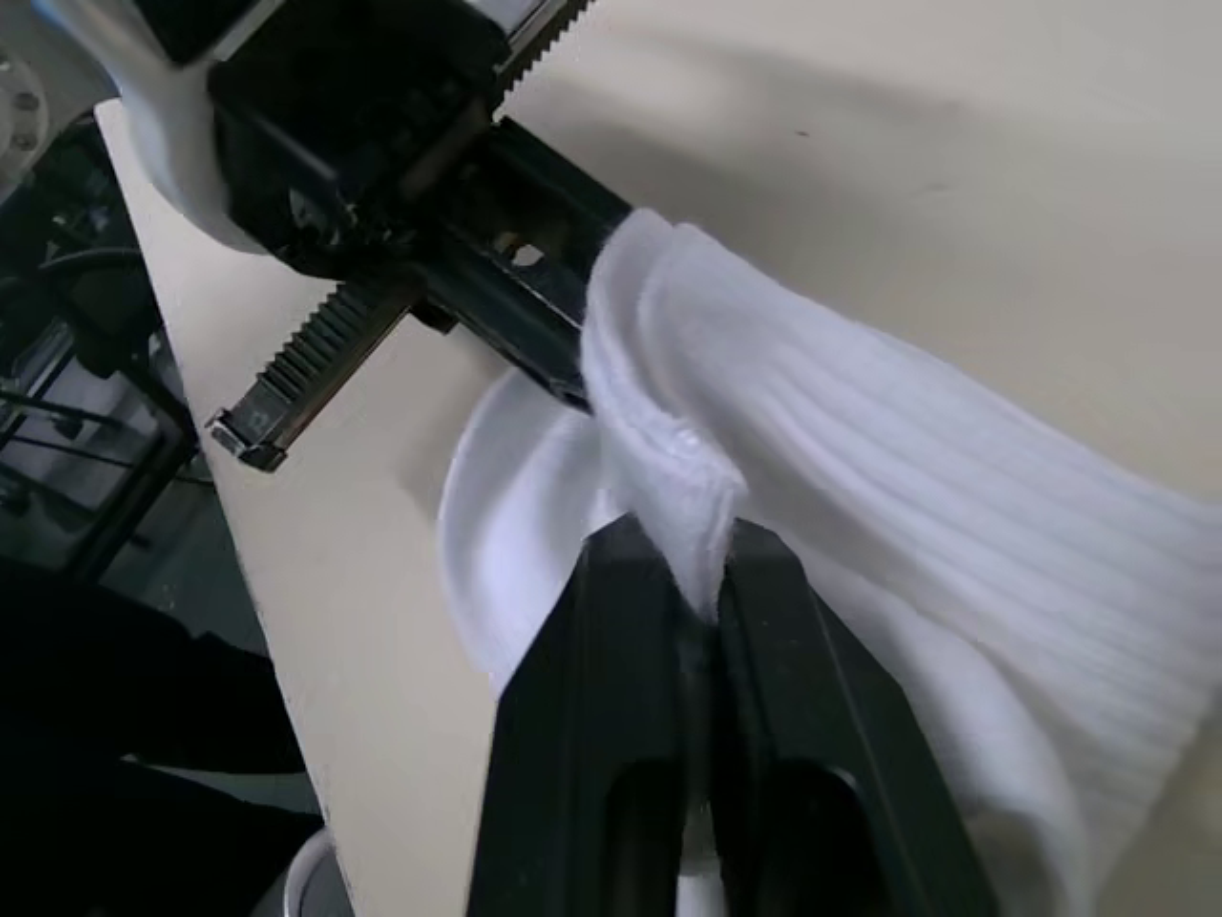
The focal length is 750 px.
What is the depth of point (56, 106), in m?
0.173
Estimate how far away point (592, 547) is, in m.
0.075
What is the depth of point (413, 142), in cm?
10.8
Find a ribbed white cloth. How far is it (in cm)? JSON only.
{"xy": [1033, 587], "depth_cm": 8.9}
